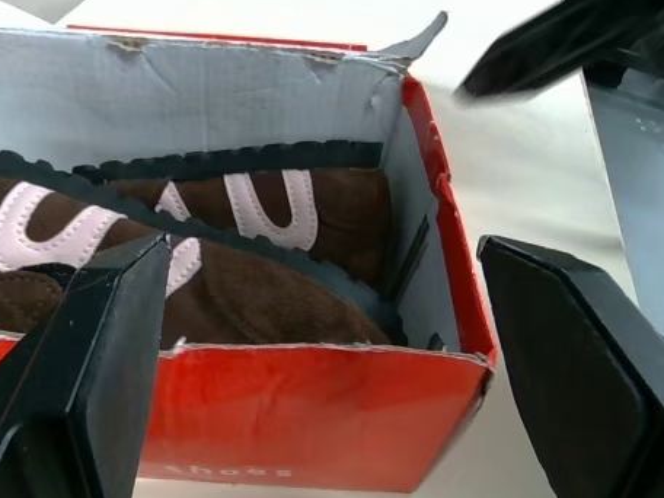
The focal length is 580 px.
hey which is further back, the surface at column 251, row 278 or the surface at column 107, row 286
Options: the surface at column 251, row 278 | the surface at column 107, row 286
the surface at column 251, row 278
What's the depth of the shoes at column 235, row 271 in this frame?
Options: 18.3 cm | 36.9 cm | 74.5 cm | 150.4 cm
18.3 cm
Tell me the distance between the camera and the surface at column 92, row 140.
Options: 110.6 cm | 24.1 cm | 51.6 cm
24.1 cm
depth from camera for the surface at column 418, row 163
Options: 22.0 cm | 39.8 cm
22.0 cm
